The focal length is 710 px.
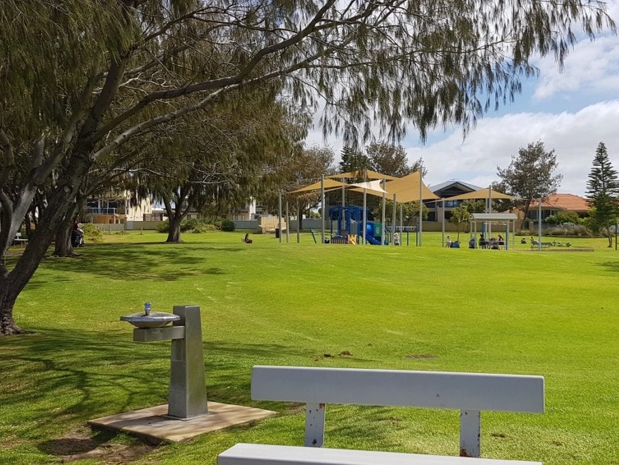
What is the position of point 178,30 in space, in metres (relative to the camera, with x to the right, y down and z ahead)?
(-1.94, -2.98, 10.57)

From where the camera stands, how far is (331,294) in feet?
60.9

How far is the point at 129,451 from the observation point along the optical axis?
524 cm

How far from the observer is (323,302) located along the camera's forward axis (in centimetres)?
1723

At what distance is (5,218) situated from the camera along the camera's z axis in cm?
1147

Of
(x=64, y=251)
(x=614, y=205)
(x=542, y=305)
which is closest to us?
(x=542, y=305)

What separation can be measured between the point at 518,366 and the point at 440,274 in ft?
47.4

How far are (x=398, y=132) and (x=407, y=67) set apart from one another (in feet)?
2.84

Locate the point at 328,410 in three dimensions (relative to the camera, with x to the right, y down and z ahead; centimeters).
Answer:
(16, 152, 612)

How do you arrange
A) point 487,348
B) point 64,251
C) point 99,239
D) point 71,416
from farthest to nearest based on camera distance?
1. point 99,239
2. point 64,251
3. point 487,348
4. point 71,416

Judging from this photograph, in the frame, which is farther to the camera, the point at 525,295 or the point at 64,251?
the point at 64,251

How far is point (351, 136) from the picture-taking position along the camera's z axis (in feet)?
31.8

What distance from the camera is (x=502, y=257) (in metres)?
30.3

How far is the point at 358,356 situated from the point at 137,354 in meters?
3.08

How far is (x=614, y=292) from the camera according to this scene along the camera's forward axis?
19.4 metres

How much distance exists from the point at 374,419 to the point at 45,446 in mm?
2523

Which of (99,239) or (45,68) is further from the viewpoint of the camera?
(99,239)

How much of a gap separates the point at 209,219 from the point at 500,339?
61164 mm

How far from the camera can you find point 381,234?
1481 inches

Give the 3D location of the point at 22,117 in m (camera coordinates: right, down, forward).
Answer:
(-4.19, -1.68, 10.52)

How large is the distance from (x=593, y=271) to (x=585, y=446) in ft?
74.8

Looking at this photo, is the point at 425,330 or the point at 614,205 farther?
the point at 614,205

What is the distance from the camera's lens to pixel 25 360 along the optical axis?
29.3 feet
